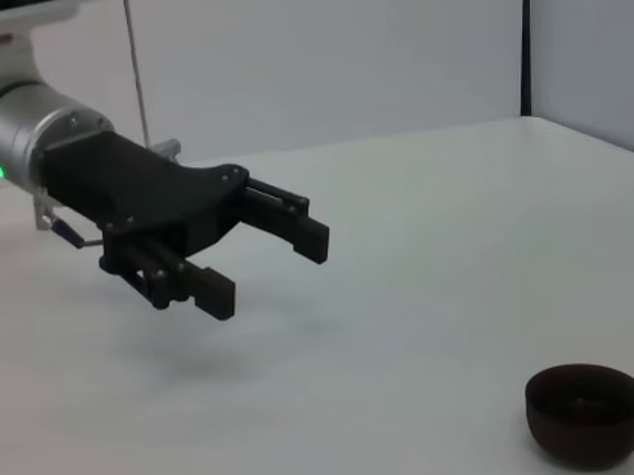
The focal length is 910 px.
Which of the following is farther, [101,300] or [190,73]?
[190,73]

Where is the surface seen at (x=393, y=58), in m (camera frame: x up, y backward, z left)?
(0.184, -0.927, -0.078)

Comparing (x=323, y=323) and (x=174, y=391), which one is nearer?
(x=174, y=391)

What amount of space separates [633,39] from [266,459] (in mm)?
560

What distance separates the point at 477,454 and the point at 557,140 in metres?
0.546

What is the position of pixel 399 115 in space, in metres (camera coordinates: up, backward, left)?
(0.128, -0.951, -0.086)

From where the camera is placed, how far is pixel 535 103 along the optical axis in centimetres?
98.9

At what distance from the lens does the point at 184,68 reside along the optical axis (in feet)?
2.862

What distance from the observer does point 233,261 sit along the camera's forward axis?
65.1 cm

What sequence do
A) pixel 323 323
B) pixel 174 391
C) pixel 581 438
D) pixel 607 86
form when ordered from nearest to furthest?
pixel 581 438
pixel 174 391
pixel 323 323
pixel 607 86

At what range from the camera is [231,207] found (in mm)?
499

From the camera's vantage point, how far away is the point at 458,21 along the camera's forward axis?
933 millimetres

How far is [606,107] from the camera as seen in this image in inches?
33.93

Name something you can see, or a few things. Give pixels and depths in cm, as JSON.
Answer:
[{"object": "teacup", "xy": [584, 415], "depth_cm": 40.2}]

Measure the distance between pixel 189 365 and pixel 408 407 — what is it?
130mm

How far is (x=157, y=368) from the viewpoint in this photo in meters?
0.511

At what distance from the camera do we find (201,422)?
0.454 meters

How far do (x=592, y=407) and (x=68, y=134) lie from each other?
0.312 m
